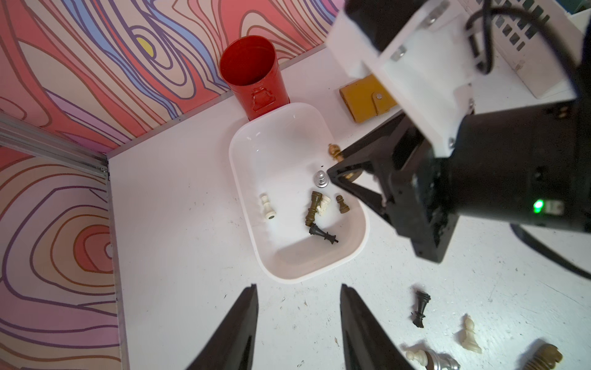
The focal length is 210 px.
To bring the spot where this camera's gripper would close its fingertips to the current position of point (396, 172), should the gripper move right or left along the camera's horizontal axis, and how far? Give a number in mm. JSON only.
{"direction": "right", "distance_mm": 55}

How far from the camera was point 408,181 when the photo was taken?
10.4 cm

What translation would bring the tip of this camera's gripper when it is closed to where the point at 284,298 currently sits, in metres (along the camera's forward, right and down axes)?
(0.228, -0.019, 0.121)

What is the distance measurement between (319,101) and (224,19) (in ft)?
0.70

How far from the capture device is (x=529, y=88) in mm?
352

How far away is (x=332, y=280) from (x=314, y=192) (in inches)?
5.18

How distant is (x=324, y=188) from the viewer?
0.36 meters

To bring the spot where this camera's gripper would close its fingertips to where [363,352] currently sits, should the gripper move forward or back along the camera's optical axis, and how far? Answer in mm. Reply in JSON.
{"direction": "back", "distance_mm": 29}

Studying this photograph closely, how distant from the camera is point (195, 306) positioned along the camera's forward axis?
34.2cm

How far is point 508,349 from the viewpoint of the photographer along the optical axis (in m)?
0.26

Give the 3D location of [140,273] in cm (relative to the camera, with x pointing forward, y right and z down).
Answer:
(37.4, -28.2, 15.6)

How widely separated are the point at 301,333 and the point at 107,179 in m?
0.54

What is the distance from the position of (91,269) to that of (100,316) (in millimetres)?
82

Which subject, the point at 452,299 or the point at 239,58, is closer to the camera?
the point at 452,299

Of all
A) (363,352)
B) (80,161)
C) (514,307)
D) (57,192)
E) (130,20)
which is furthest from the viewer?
(80,161)

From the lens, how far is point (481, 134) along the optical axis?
106 mm

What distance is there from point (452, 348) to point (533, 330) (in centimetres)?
10.3

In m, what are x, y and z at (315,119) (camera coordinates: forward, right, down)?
(0.349, 0.031, -0.098)

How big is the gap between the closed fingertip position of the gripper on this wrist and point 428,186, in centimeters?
8.7

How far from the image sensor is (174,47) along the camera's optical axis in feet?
1.21

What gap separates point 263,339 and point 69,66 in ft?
1.66

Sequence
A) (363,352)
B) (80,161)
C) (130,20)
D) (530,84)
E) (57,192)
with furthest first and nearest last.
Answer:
(80,161)
(57,192)
(530,84)
(130,20)
(363,352)

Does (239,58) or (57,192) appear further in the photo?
(57,192)

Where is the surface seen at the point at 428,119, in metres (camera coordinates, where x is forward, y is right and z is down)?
(0.104, 0.067, -0.029)

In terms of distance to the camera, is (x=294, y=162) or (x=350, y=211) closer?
(x=350, y=211)

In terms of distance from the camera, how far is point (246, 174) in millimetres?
367

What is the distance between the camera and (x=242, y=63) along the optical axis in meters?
0.36
